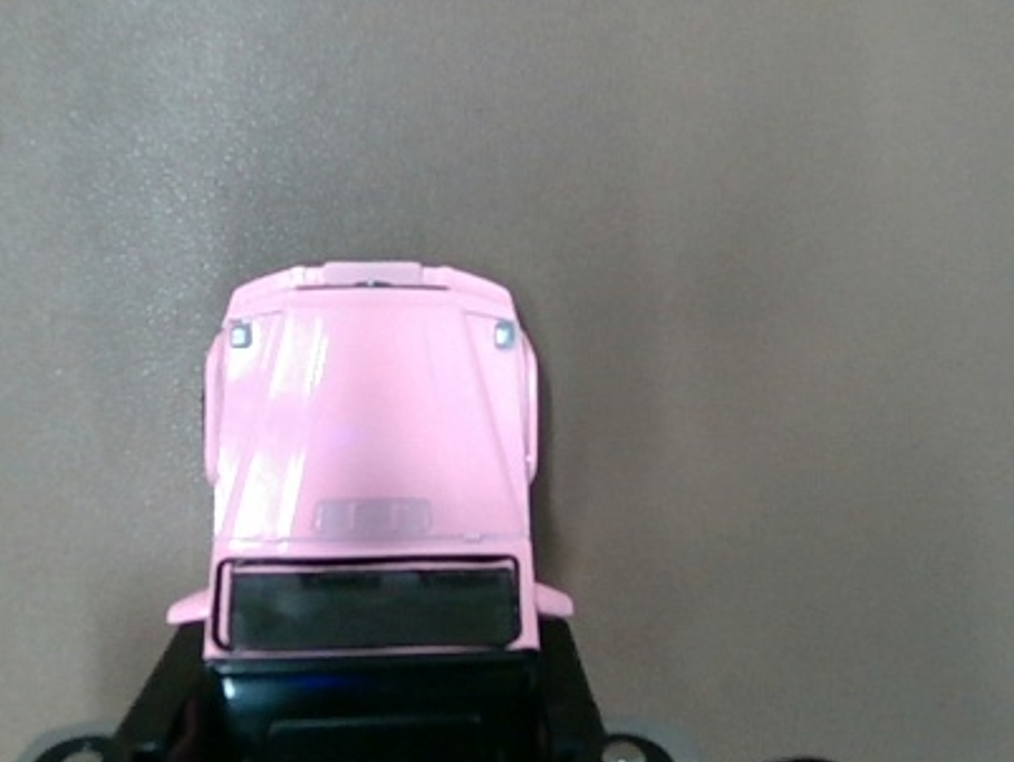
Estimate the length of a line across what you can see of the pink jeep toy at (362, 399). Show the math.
Physical span ~ 5.8 cm
Endpoints: (357, 262), (372, 653)
Span in the image = sqrt((372 - 357)**2 + (653 - 262)**2) = 391 px
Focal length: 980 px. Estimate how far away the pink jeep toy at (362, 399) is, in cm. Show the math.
Depth = focal length * physical span / span in the image = 980 * 5.8 / 391 = 14.5 cm
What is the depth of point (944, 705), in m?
0.171
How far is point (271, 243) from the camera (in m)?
0.170
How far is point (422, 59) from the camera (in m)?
0.171
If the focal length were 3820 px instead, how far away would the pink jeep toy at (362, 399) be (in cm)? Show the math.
Depth = focal length * physical span / span in the image = 3820 * 5.8 / 391 = 56.7 cm
